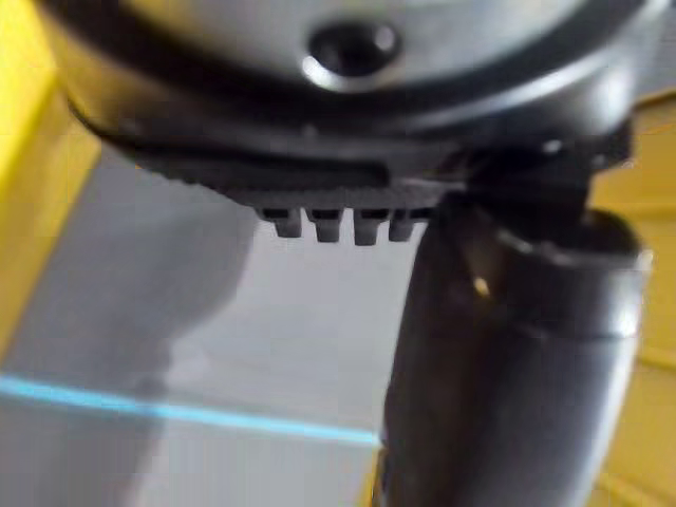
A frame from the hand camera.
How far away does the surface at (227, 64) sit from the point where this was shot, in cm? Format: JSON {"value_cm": 3.9}
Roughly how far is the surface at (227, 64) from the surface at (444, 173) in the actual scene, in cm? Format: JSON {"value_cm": 3.5}
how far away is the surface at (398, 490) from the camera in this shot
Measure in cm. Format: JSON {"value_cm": 7.7}
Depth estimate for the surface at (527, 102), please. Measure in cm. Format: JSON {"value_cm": 4.0}
